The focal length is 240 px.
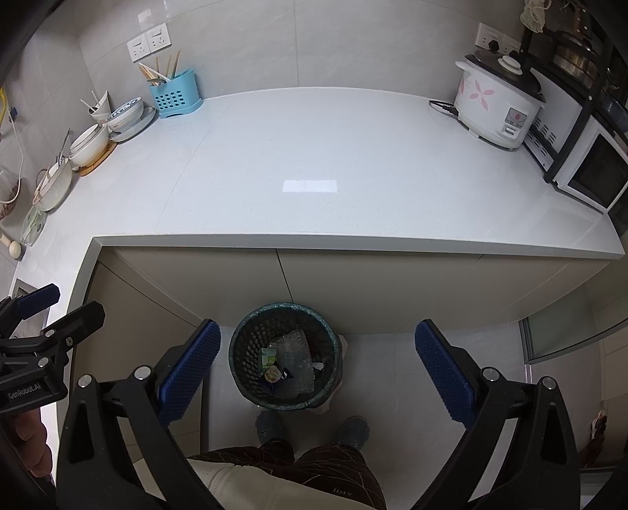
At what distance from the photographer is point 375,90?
1.933 feet

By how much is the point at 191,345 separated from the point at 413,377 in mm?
1115

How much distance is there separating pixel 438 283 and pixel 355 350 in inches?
25.29

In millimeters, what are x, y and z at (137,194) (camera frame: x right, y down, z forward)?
(-387, -131, 392)

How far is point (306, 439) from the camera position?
82.7 centimetres

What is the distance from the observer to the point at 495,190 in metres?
0.381

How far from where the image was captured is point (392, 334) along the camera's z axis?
1.042 meters

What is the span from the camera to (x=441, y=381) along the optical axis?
3.10 inches

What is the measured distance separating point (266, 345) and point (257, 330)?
0.340 feet

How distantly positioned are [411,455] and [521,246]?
1.017 m

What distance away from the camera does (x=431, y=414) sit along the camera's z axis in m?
0.853

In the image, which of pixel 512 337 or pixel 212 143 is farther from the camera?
pixel 512 337

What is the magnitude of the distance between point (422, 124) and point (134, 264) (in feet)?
2.646

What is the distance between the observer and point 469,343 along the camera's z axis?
3.267 ft

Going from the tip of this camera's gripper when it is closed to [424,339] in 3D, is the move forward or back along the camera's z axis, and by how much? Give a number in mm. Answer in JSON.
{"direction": "back", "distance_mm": 29}

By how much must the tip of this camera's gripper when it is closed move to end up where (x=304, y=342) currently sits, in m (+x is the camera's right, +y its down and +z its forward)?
(-0.049, 0.226, 0.574)

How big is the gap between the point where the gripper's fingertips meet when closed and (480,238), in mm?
328

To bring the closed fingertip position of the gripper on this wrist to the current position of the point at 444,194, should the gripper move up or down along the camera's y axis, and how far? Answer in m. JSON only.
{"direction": "up", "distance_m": 0.143}

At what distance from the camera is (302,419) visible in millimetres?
873

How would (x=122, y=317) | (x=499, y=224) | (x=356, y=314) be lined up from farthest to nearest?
1. (x=356, y=314)
2. (x=122, y=317)
3. (x=499, y=224)

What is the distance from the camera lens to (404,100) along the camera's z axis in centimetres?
56.0

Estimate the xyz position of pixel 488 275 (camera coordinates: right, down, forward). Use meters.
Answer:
(0.382, 0.043, 0.455)

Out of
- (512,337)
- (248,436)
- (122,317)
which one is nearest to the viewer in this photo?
(122,317)

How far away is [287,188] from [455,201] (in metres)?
0.285

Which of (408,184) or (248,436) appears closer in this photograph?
(408,184)

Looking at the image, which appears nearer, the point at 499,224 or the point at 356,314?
the point at 499,224

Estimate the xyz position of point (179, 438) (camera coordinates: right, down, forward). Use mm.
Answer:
(-543, 702, 611)
